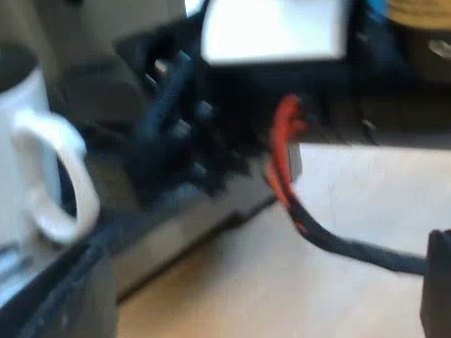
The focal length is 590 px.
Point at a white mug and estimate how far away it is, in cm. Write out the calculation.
Position in the image: (20, 139)
Opposite edges: (30, 52), (31, 238)
Size in pixels = √((31 − 30)² + (238 − 52)²) = 186 px
Real size ≈ 10.7 cm
Distance = focal length × real size / size in pixels = 590 × 10.7 / 186 = 33.9 cm
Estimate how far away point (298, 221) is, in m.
0.21
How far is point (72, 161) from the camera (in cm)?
30.1
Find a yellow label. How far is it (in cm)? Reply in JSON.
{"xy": [425, 0], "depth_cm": 15.2}
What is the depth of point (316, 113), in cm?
20.1
